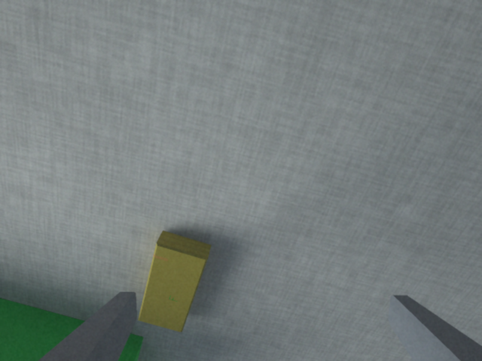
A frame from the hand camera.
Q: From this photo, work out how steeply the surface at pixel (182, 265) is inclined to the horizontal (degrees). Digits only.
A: 0
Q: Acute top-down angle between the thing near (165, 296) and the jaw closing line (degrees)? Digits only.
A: 73
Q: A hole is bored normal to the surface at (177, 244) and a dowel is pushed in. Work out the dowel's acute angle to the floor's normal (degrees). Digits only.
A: 90
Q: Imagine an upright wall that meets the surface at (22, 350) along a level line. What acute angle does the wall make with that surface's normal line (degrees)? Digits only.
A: 90
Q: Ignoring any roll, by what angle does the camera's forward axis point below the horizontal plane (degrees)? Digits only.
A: 63
